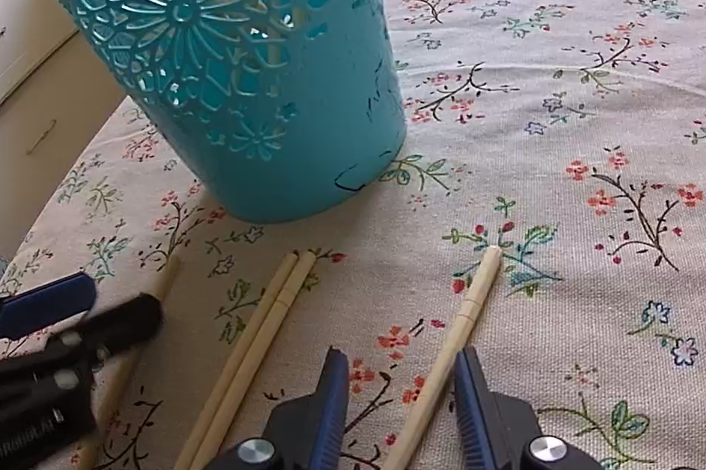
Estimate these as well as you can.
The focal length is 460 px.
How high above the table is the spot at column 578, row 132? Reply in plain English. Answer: Relative to the table, the height of the spot at column 578, row 132 is 0.0 in.
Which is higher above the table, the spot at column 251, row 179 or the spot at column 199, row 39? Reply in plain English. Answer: Of the spot at column 251, row 179 and the spot at column 199, row 39, the spot at column 199, row 39 is higher.
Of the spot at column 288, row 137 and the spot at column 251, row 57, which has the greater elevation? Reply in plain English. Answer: The one that's higher is the spot at column 251, row 57.
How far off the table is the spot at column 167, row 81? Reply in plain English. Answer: Measured up from the table, the spot at column 167, row 81 is at 3.1 in.
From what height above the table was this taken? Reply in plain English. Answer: The lens's height over the table is 4.9 in.
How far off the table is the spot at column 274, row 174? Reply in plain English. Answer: The spot at column 274, row 174 is 1.0 in above the table.
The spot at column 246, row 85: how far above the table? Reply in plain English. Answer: Relative to the table, the height of the spot at column 246, row 85 is 2.6 in.
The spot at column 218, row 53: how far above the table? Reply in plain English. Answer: The spot at column 218, row 53 is 3.2 in above the table.
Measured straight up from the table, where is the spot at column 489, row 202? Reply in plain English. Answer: The spot at column 489, row 202 is 0.0 in above the table.
